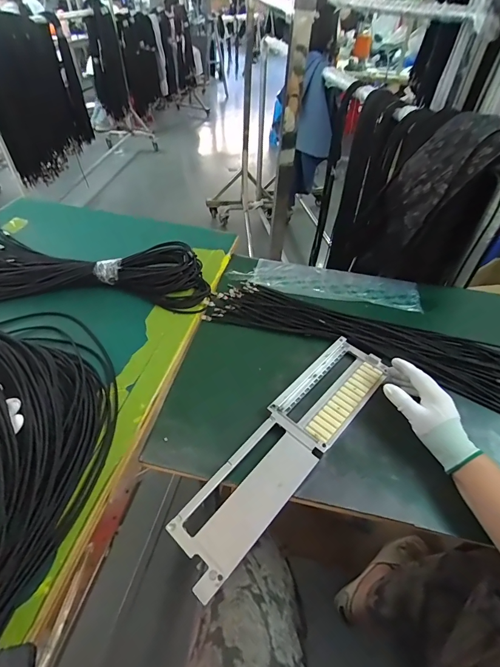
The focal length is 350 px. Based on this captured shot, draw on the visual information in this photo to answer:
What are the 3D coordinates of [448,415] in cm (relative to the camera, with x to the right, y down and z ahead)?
(25.6, 10.5, 44.9)

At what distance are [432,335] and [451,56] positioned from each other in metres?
1.319

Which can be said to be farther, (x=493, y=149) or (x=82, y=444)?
(x=493, y=149)

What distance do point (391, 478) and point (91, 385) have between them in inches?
17.02

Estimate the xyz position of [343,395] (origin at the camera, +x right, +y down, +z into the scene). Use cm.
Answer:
(14.2, 9.4, 53.2)

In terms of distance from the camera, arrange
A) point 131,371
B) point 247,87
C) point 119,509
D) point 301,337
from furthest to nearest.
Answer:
point 247,87
point 119,509
point 301,337
point 131,371

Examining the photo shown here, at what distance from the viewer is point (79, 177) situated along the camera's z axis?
2.454m

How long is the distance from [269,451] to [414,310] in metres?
0.409

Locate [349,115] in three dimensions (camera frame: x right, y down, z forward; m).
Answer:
(0.298, -0.656, 1.046)

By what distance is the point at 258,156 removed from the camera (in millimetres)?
2106

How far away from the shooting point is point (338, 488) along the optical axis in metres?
0.444

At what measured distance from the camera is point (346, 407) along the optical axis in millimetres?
516

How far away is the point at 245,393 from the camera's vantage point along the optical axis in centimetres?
52.8

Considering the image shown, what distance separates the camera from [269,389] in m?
0.535

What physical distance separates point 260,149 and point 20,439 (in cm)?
215.3

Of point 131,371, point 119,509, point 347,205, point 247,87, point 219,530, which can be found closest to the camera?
point 219,530

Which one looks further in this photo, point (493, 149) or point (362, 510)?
point (493, 149)

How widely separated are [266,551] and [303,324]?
0.375 meters

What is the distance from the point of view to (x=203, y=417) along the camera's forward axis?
50.2cm

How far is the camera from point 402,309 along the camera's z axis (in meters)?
0.676

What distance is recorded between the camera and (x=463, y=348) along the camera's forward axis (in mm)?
598

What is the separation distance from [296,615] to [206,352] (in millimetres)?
421
